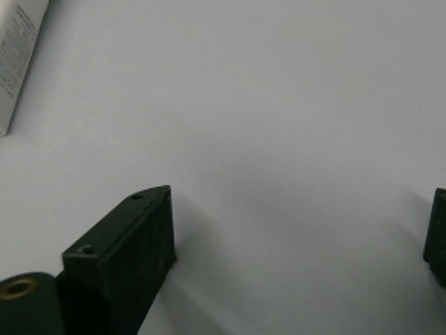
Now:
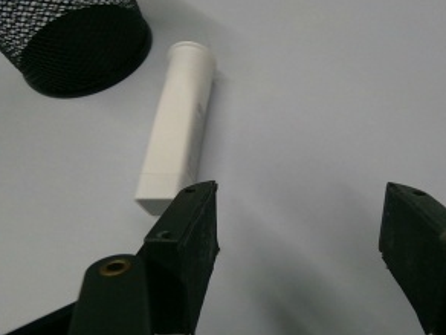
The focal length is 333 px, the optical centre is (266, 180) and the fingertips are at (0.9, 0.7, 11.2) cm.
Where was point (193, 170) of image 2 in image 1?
[12, 87]
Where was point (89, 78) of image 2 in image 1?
out of view
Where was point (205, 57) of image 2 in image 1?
out of view
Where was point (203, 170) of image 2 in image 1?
[31, 95]
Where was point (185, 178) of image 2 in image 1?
out of view
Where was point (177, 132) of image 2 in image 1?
out of view
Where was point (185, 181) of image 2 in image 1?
out of view
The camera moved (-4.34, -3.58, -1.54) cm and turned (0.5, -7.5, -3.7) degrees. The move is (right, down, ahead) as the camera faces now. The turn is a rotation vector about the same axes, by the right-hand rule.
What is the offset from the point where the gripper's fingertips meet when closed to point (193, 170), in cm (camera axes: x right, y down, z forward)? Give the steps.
Same point in image 1: (12, 87)
Lens distortion: small
Corrected for the turn = (12, 87) rotated by (-0.5, 7.5, 3.7) degrees = (81, 84)
Disparity in x = 81 − 193 = -112 px
Pixels from centre = 81 − 266 = -185 px
Depth = (focal length × move right − pixels from centre × move ahead) / disparity = (333 × (-4.34) − (-185) × (-1.54)) / (-112) = (-1445.22 − 284.9) / (-112) = -1730.12 / (-112) = 15.4 cm
Right of the camera = (x − centre x) × depth / focal length = (193 − 266) × 15.4 / 333 = -3.4 cm
Down from the camera = (y − centre y) × depth / focal length = (170 − 180) × 15.4 / 333 = -0.5 cm
From the fingertips = (right, down, depth) − fingertips = (-3.4, -0.5, 15.4) − (0.9, 0.7, 11.2) = (-4.3, -1.2, 4.2) cm
Between the fingers? no
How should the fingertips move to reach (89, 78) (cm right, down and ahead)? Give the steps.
Same point in image 1: out of view, so can't triangulate
Estimated depth ≈ 19.0 cm
Right of the camera = (x − centre x) × depth / focal length = (89 − 266) × 19.0 / 333 = -10.1 cm
Down from the camera = (y − centre y) × depth / focal length = (78 − 180) × 19.0 / 333 = -5.8 cm
From the fingertips = (right, down, depth) − fingertips = (-10.1, -5.8, 19.0) − (0.9, 0.7, 11.2) = (-11.0, -6.5, 7.8) cm
Between the fingers? no
